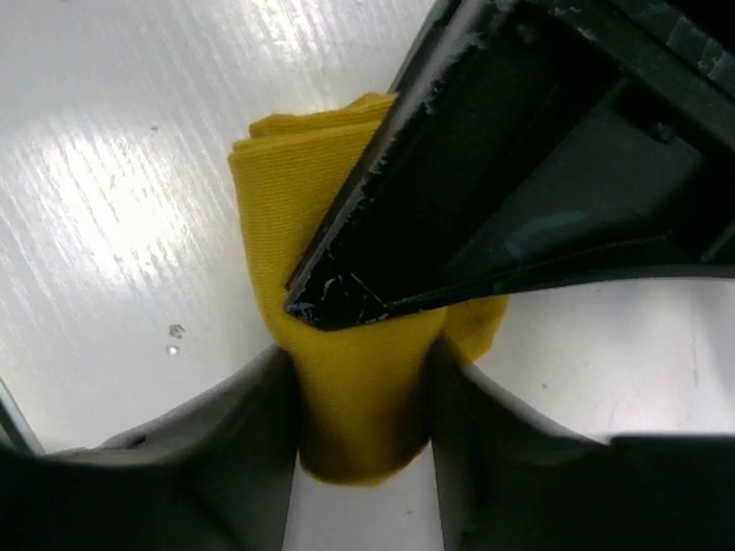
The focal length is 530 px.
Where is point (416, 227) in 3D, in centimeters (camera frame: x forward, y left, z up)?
(10.4, -1.0, 1.0)

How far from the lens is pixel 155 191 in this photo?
0.472ft

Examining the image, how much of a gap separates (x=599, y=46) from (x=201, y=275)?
0.11 meters

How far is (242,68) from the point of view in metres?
0.14

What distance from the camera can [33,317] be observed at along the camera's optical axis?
14.1cm

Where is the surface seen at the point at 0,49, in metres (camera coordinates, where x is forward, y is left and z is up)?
(0.136, 0.093, 0.057)

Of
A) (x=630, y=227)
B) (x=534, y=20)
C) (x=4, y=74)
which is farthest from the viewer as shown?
(x=4, y=74)

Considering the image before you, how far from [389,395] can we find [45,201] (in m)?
0.10

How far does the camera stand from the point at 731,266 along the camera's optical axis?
98 millimetres

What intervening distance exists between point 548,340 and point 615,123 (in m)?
0.09

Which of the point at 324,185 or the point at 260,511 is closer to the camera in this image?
the point at 260,511

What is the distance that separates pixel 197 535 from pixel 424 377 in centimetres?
8.0

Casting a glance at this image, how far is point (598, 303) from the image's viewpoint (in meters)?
0.17

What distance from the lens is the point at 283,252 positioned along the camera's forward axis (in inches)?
4.76

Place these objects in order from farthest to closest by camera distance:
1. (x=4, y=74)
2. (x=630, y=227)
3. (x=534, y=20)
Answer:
(x=4, y=74), (x=630, y=227), (x=534, y=20)

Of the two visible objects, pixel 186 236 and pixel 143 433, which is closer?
pixel 143 433

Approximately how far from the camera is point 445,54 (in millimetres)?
83

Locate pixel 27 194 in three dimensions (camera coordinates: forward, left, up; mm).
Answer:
(139, 88, 21)

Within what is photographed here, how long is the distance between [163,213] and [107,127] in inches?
1.04

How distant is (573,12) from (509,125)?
2.2 centimetres

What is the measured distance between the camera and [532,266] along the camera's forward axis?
0.356 ft

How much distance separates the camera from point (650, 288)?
17.0 centimetres

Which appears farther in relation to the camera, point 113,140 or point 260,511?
point 113,140
